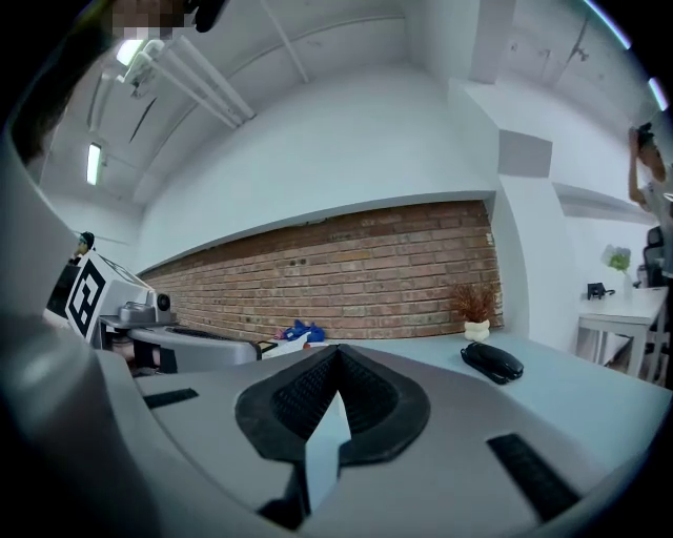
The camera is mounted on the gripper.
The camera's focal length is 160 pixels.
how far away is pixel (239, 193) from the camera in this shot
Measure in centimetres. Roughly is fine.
I'd estimate 99 centimetres.
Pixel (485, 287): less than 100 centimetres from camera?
Yes.
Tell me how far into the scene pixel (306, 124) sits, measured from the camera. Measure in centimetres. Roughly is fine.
About 92 centimetres.
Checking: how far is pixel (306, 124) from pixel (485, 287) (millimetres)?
1526 millimetres or so.
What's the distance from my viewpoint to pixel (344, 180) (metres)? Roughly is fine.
The depth is 0.77 metres.
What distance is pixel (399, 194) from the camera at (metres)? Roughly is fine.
Pixel (399, 194) sits about 0.68 metres away.
